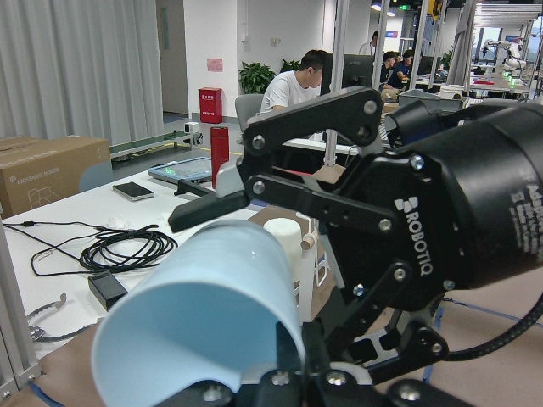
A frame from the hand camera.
[request] In terms of distance to the camera, which is greater: pixel column 42, row 261 or pixel column 245, row 242?
[reply] pixel column 42, row 261
[request] Taking 880 cm as the threshold, is pixel column 60, row 76 beyond it from the camera?
[reply] no
[request] How do pixel column 293, row 326 and pixel column 520, row 284 compare, which is closer to the camera?
[reply] pixel column 293, row 326
